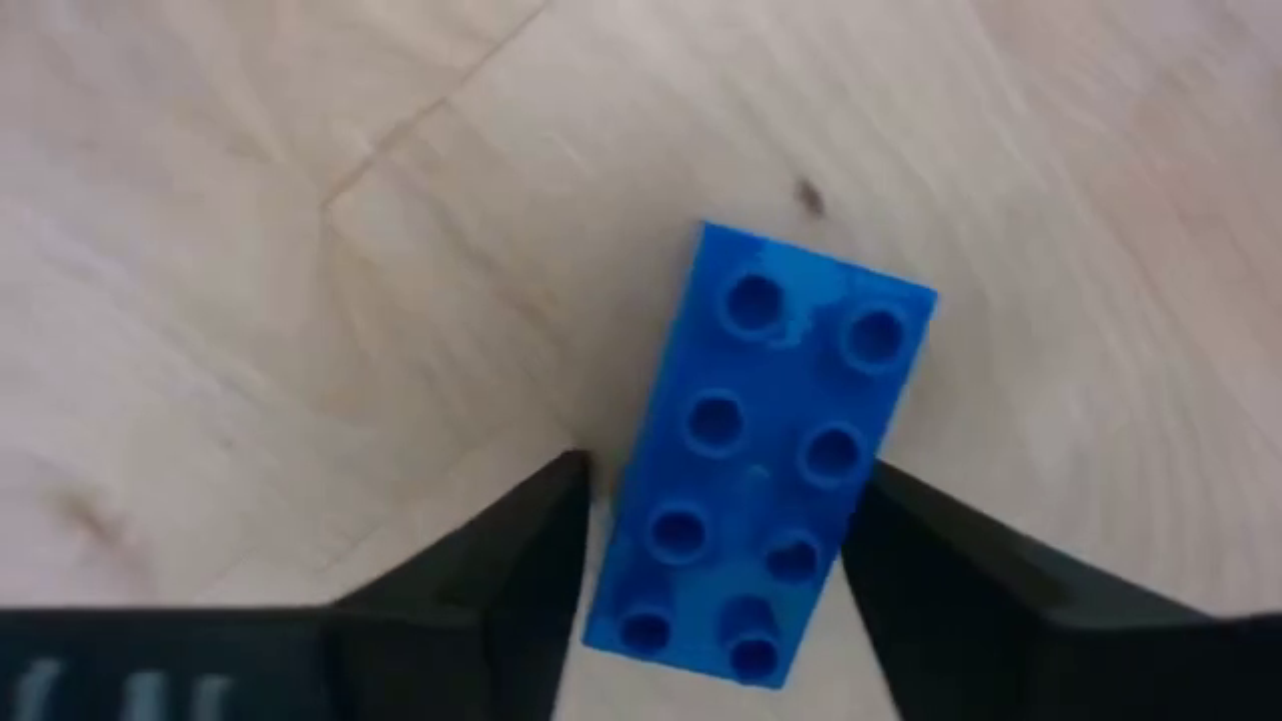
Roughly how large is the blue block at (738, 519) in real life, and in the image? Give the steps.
Real span ≈ 5.7 cm
Edge pixels: (691, 669), (821, 257)
Span in the image = sqrt((821 - 691)^2 + (669 - 257)^2) = 432 px
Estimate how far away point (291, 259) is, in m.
0.091
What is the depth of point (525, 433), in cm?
10.0
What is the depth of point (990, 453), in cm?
10.6
